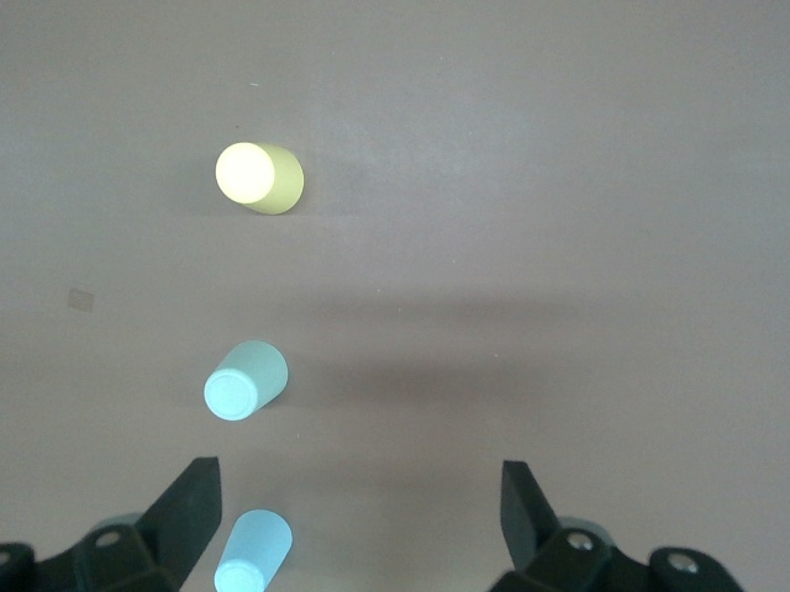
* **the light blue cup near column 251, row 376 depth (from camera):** 19.2 in
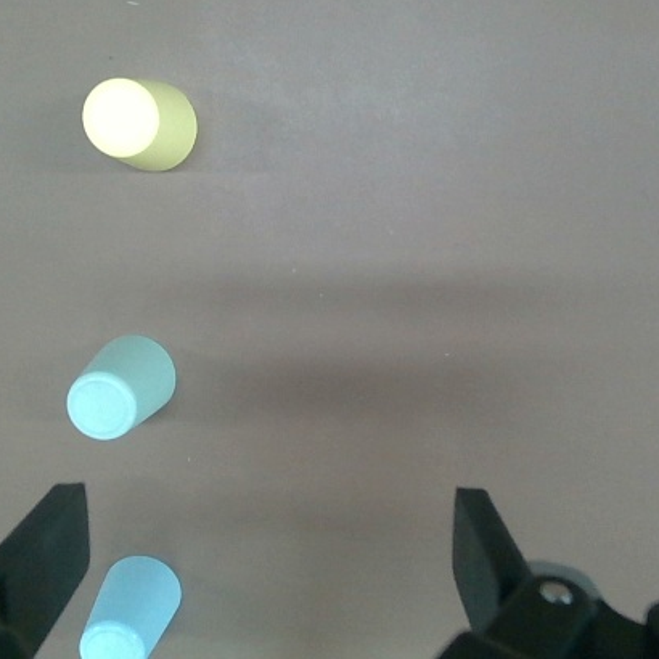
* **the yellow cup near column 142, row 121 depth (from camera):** 17.7 in
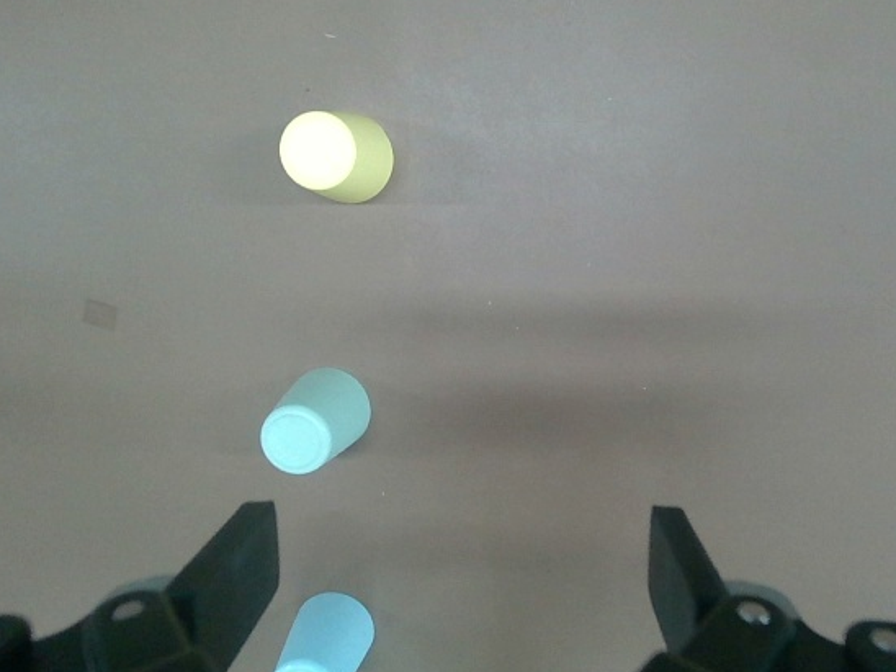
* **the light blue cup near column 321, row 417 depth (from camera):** 19.3 in
